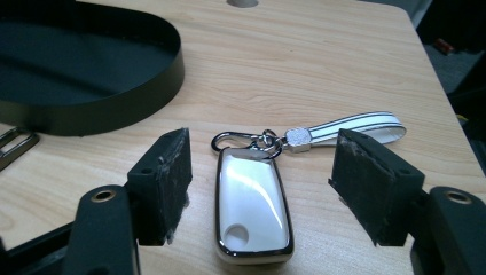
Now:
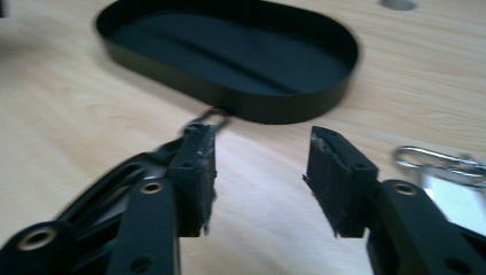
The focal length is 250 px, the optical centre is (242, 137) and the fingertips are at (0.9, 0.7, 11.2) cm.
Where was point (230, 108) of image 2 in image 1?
[38, 125]
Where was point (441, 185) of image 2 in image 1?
[242, 163]
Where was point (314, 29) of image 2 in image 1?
[151, 30]
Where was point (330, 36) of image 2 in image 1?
[165, 35]
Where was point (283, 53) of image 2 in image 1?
[119, 57]
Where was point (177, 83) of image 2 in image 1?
out of view
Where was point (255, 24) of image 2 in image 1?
[91, 30]
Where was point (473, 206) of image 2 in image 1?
[267, 178]
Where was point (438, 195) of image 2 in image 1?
[235, 173]
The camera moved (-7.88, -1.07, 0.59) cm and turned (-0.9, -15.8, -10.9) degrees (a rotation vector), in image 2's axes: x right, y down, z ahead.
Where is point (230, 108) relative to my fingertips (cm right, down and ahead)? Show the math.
Match in image 1: (38, 125)
Lens distortion: small
Without the rotation = (38, 125) rotated by (0.9, 15.8, 10.9) degrees = (138, 97)
Shift in x = 138 - 230 = -92 px
Pixels from centre = 138 - 242 = -104 px
Depth = (focal length * move right - pixels from centre * move ahead) / shift = (250 * (-7.88) - (-104) * 0.59) / (-92) = (-1970 - (-61.36)) / (-92) = -1908.64 / (-92) = 20.7 cm
Right of the camera = (x - centre x) * depth / focal length = (230 - 242) * 20.7 / 250 = -1.0 cm
Down from the camera = (y - centre y) * depth / focal length = (108 - 137) * 20.7 / 250 = -2.4 cm
Offset = (right, down, depth) - fingertips = (-1.0, -2.4, 20.7) - (0.9, 0.7, 11.2) = (-1.9, -3.1, 9.5) cm
Would the fingertips close on that exact spot? no
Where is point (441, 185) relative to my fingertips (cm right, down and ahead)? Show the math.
Match in image 1: (242, 163)
Lens distortion: small
Without the rotation = (242, 163) rotated by (0.9, 15.8, 10.9) degrees = (307, 166)
Shift in x = 307 - 441 = -134 px
Pixels from centre = 307 - 242 = 65 px
Depth = (focal length * move right - pixels from centre * move ahead) / shift = (250 * (-7.88) - 65 * 0.59) / (-134) = (-1970 - 38.35) / (-134) = -2008.35 / (-134) = 15.0 cm
Right of the camera ~ 12.1 cm
Down from the camera ~ 2.9 cm
Offset = (right, down, depth) - fingertips = (12.1, 2.9, 15.0) - (0.9, 0.7, 11.2) = (11.2, 2.2, 3.8) cm
Would the fingertips close on that exact spot? no
